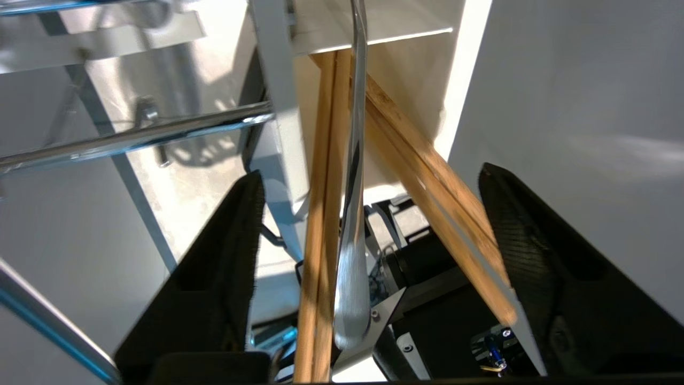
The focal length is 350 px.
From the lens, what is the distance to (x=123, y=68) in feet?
2.13

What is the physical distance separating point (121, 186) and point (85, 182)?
0.507 ft

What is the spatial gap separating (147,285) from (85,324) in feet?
0.97

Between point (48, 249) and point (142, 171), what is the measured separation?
16.58 inches

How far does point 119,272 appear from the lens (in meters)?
0.62

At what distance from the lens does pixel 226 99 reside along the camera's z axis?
745mm

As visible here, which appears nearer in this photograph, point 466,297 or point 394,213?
point 466,297

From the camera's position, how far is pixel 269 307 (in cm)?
140.0

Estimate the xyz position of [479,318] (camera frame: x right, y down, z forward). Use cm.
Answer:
(14.2, 12.3, 35.2)

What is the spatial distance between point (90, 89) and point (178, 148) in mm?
205

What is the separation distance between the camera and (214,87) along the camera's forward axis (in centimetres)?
72.1

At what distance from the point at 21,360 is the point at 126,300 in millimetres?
293

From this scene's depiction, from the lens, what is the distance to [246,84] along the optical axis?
0.73 m

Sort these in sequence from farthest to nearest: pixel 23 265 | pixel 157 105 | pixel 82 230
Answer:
pixel 157 105 → pixel 82 230 → pixel 23 265

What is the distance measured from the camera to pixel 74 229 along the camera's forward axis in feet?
1.61

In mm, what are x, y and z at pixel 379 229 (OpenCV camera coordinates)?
(91, 74, 834)

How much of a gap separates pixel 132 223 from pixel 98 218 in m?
0.17

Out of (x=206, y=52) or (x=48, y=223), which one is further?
(x=206, y=52)

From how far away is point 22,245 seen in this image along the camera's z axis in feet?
1.23

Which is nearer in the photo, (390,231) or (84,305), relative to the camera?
(84,305)

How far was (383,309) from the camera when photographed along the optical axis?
1.372ft

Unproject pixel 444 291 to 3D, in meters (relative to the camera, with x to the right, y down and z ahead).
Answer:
(0.117, 0.105, 0.390)

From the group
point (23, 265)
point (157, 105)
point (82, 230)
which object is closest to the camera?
point (23, 265)
